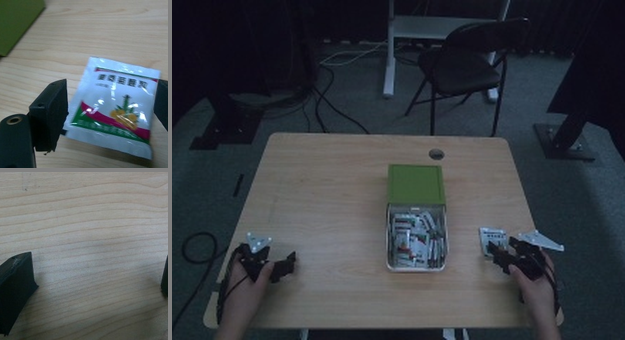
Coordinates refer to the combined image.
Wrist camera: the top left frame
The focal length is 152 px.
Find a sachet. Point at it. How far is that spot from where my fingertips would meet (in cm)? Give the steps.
Where the fingertips would meet: at (108, 95), depth ≈ 11.2 cm
Sachet: at (117, 105), depth ≈ 12.1 cm
Forward = object depth − fingertip depth = 12.1 − 11.2 = 0.9 cm
Right of the fingertips ≈ 0.8 cm
Down from the fingertips ≈ 0.8 cm
Straight-line distance = √(forward² + right² + down²) = √(0.9² + 0.8² + 0.8²) = 1.4 cm
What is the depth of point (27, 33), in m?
0.22
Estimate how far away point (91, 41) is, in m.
0.19
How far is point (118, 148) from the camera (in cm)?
10.4
